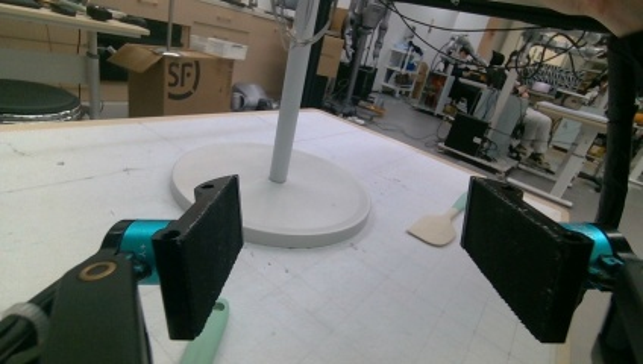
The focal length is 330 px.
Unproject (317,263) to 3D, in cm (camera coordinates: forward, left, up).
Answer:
(26.3, 0.3, -6.5)

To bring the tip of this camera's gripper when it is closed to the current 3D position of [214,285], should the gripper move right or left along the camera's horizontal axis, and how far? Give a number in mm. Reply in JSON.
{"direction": "left", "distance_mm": 36}

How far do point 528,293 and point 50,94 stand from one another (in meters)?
1.387

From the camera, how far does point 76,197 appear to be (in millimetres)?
265

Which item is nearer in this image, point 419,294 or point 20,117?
point 419,294

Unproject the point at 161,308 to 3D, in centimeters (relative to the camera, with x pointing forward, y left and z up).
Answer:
(19.2, 9.4, -7.4)

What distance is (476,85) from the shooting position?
178.65 inches

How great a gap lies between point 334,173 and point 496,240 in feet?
1.050

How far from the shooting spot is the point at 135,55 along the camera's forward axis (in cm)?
159.4

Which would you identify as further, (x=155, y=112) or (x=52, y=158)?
(x=155, y=112)

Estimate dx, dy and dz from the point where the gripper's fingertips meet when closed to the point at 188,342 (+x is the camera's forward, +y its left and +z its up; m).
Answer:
(0.063, 0.081, -0.079)

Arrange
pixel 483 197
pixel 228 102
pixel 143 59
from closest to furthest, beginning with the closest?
pixel 483 197, pixel 143 59, pixel 228 102

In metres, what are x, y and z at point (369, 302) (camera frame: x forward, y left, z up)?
(0.235, -0.034, -0.087)

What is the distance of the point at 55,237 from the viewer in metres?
0.222

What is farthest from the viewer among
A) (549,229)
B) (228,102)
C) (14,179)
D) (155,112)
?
(228,102)

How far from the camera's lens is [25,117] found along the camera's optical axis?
91.9 cm

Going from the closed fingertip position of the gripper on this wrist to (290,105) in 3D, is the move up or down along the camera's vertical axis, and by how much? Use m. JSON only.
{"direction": "up", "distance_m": 0.081}

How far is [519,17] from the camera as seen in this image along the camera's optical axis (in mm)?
952

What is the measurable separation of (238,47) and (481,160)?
7.358 ft

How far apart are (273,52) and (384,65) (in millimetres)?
2126

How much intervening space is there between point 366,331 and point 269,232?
0.105 m

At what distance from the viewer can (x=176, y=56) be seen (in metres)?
1.631

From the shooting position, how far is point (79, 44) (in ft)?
5.627

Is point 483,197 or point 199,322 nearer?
point 199,322

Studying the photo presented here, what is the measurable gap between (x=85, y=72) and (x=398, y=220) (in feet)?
6.386

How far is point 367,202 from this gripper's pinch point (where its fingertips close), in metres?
0.247

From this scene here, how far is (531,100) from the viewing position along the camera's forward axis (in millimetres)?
3192
